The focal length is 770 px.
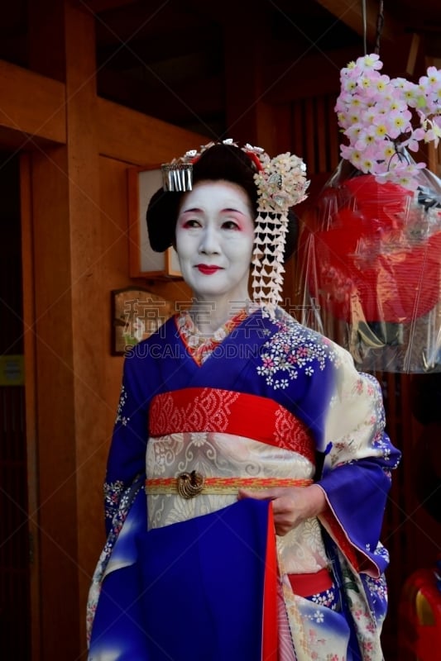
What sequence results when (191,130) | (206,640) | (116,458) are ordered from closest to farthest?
(206,640)
(116,458)
(191,130)

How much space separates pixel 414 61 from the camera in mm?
3729

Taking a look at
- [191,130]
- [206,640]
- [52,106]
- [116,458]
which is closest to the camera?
[206,640]

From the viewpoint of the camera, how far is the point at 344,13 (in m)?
3.41

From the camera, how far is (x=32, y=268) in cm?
349

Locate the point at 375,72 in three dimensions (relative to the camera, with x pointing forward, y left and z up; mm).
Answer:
(2139, -432, 722)

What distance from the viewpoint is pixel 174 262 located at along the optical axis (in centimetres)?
372

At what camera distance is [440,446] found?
322 cm

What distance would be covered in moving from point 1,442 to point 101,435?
140 cm

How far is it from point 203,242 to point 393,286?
0.54 meters

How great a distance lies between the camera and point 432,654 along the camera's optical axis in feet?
10.0

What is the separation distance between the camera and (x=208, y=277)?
215 cm

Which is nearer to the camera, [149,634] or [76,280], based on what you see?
[149,634]

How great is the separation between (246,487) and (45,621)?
6.09 ft

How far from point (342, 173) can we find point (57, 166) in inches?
57.9

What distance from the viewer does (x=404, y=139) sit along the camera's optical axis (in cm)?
246

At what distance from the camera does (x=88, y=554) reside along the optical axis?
3.35 meters

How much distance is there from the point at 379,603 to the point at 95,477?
1.64 meters

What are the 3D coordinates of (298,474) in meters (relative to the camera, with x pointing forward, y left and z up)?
(2.06, -0.21, -0.39)

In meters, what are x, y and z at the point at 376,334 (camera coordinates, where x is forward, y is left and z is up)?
(2.21, -0.45, -0.01)

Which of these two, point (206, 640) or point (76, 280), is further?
point (76, 280)

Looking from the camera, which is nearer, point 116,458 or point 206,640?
point 206,640

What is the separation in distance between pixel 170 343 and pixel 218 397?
27 centimetres
